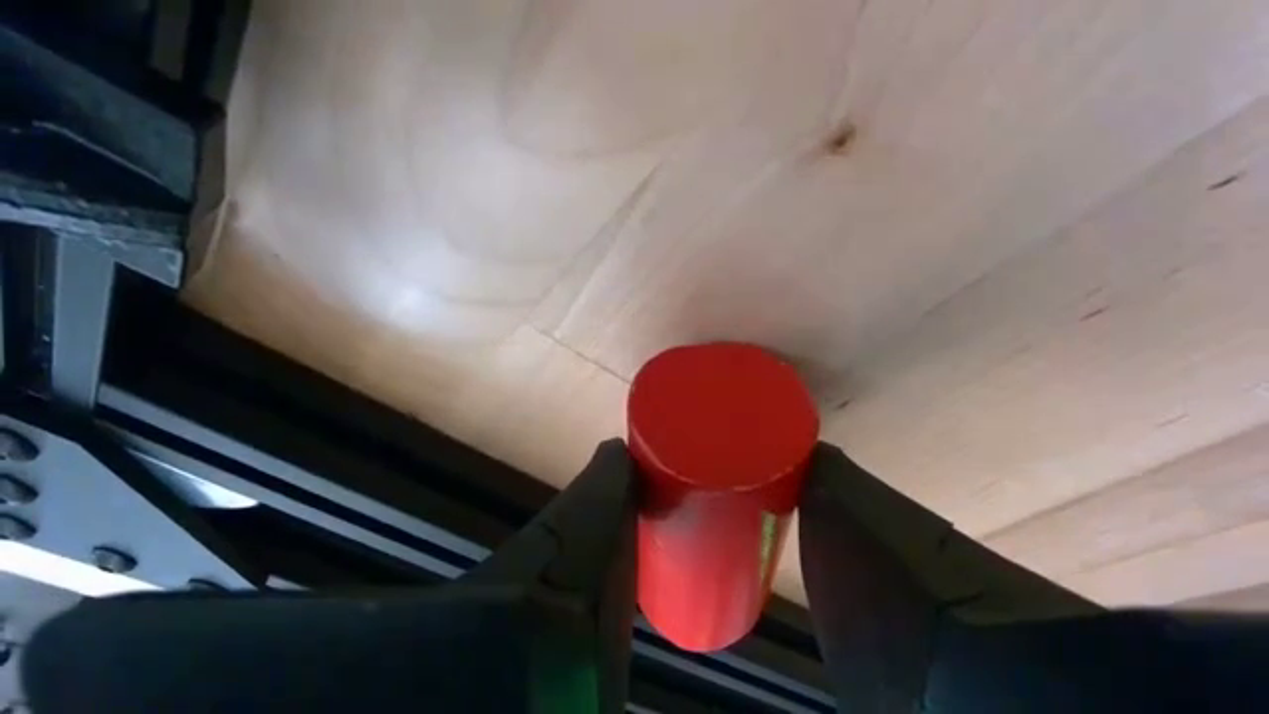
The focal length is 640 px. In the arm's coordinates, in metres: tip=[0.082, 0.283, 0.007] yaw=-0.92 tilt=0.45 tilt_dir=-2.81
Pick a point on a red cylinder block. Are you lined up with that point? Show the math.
Red cylinder block: at (722, 407)
Spot straight below the gripper: (699, 476)
Offset right in the picture ≈ 0.002 m
Offset up in the picture ≈ 0.015 m
Picture right, in the arm's axes = (cos(yaw), sin(yaw)) = (cos(-0.92), sin(-0.92)) = (0.606, -0.796)
Picture up, in the arm's axes = (-sin(yaw), cos(yaw)) = (0.796, 0.606)
Move = offset right × picture right + offset up × picture up = 0.002 × (0.606, -0.796) + 0.015 × (0.796, 0.606) = (0.013, 0.007) m
Target = tip + move = (0.082, 0.283) + (0.013, 0.007) = (0.095, 0.290) m
Length of the move = √(0.013² + 0.007²) = 0.015 m
Lined up (within 0.02 m)? 0.015 < 0.02, so yes
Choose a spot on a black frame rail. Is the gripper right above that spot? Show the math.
Black frame rail: at (298, 457)
Spot straight below the gripper: (699, 476)
Offset right in the picture ≈ -0.073 m
Offset up in the picture ≈ -0.003 m
Picture right, in the arm's axes = (cos(yaw), sin(yaw)) = (cos(-0.92), sin(-0.92)) = (0.606, -0.796)
Picture up, in the arm's axes = (-sin(yaw), cos(yaw)) = (0.796, 0.606)
Move = offset right × picture right + offset up × picture up = -0.073 × (0.606, -0.796) + (-0.003) × (0.796, 0.606) = (-0.047, 0.056) m
Target = tip + move = (0.082, 0.283) + (-0.047, 0.056) = (0.035, 0.339) m
Length of the move = √((-0.047)² + 0.056²) = 0.073 m
Lined up (within 0.02 m)? 0.073 ≥ 0.02, so no
